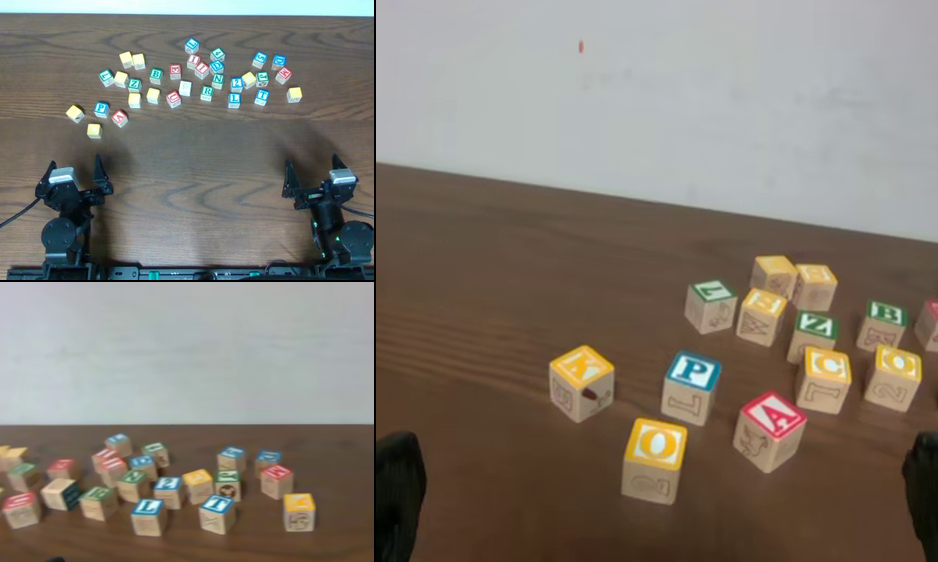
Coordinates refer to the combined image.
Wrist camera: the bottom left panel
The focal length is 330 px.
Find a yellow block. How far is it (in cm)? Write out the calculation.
Position in the image: (299, 505)
Endpoints: (299, 493), (299, 531)
Apparent size = 531 − 493 = 38 px
Real size ≈ 4.2 cm
Depth = focal length × real size ÷ apparent size = 330 × 4.2 ÷ 38 = 36.5 cm
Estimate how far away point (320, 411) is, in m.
0.602
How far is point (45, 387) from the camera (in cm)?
65.6
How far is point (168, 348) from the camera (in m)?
0.584
